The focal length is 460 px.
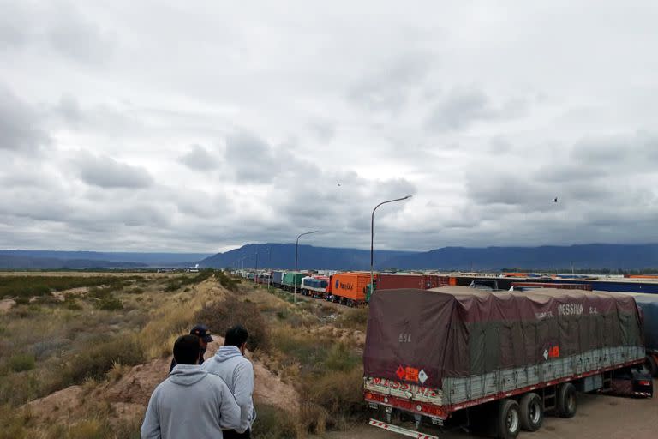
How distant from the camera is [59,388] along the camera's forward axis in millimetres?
12648

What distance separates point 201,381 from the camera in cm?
417

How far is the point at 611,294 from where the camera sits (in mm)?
15562

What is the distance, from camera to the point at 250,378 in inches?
221

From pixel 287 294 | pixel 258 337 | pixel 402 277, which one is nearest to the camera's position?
pixel 258 337

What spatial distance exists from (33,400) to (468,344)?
10704 millimetres

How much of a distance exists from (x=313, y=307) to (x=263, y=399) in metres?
40.2

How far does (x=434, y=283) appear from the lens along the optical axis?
140 ft

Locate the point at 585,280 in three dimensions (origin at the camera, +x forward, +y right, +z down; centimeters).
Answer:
(3575, 1998, 477)

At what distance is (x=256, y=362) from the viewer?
14062 millimetres

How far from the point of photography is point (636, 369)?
52.3 feet

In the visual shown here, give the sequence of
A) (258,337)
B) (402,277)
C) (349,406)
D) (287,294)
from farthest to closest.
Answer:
(287,294), (402,277), (258,337), (349,406)

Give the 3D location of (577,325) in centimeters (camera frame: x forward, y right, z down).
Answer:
(1301, 705, 300)

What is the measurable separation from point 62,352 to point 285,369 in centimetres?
990

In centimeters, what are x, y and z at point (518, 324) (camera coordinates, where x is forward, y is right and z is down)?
(1092, 451, 250)

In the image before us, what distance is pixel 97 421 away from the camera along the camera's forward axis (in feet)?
30.1

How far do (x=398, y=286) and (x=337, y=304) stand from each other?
652 inches

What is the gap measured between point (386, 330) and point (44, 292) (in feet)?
167

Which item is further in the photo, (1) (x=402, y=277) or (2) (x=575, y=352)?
(1) (x=402, y=277)

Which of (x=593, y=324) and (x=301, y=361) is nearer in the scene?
(x=593, y=324)

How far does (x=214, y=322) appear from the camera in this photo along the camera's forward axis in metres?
16.7

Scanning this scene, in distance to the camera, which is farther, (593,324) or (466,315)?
(593,324)

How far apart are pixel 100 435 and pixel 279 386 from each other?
5.11m
